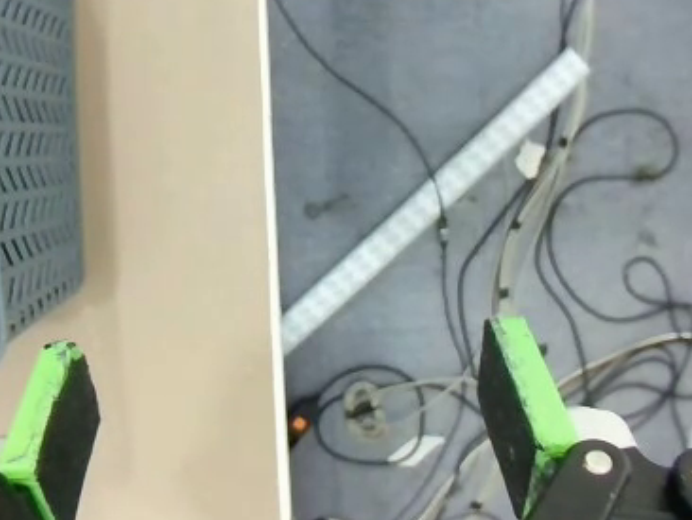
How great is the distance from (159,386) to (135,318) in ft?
0.155

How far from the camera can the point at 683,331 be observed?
1.300m

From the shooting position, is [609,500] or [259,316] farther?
[259,316]

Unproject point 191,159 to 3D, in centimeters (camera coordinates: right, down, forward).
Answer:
(-9.5, -6.1, 41.3)

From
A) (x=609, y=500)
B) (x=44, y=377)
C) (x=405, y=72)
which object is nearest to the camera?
(x=609, y=500)

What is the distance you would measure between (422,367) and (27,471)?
1276 mm

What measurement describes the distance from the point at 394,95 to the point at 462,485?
2.622ft

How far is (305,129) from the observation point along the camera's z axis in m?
1.251

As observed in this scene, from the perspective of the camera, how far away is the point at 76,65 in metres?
0.404

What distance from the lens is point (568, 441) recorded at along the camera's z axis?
0.108 metres

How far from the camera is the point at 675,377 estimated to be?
1311 millimetres

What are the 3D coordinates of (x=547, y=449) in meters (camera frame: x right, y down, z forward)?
(0.033, 0.032, 0.108)

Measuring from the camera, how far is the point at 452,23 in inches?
48.07

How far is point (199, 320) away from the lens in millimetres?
425

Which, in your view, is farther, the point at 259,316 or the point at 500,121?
the point at 500,121

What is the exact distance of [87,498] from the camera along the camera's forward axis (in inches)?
17.35

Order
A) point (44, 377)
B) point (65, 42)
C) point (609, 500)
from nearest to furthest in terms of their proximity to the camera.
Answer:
point (609, 500), point (44, 377), point (65, 42)

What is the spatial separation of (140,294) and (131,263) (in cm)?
2.0

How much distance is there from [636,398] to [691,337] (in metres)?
0.169

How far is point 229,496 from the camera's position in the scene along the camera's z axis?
43.9cm

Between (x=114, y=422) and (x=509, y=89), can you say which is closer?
(x=114, y=422)

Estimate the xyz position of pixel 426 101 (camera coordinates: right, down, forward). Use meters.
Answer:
(0.151, -0.292, 1.239)

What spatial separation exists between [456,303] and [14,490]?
4.140ft
